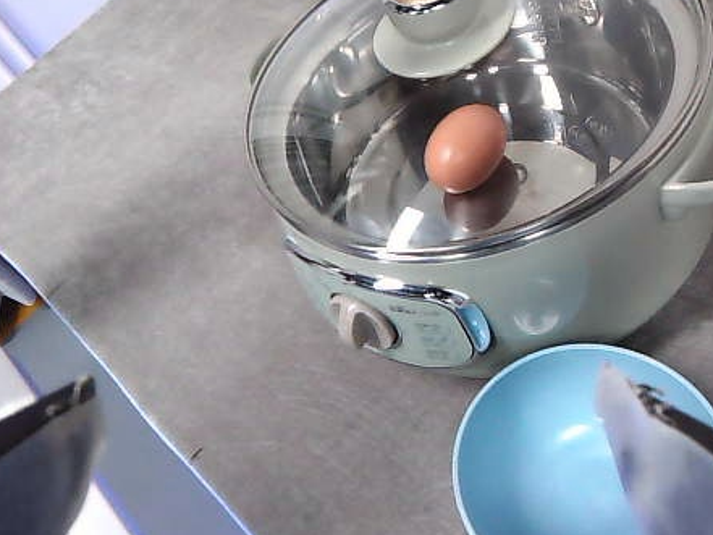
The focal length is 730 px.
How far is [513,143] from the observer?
0.483 m

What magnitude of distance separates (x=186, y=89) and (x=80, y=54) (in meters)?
0.187

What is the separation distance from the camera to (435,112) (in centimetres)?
48.5

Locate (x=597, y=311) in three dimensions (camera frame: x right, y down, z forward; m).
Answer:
(0.117, 0.021, 0.354)

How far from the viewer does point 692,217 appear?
345mm

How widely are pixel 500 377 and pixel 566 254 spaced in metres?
0.076

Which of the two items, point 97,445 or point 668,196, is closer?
point 97,445

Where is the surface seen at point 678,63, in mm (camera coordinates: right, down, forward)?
(147, -93, 333)

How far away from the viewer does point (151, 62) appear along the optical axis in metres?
0.746

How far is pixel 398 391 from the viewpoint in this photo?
0.441m

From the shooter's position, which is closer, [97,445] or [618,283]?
[97,445]

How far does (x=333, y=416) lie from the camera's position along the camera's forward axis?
0.447 m

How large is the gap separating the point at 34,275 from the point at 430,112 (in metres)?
0.362

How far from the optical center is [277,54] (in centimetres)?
43.1

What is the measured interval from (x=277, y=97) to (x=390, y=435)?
20.9cm

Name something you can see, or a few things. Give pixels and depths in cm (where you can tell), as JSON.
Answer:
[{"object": "plate", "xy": [579, 476]}, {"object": "egg", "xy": [466, 146], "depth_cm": 41.6}]

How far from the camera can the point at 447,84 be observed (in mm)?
479

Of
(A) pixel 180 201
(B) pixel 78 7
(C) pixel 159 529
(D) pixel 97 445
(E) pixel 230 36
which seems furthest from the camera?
(B) pixel 78 7
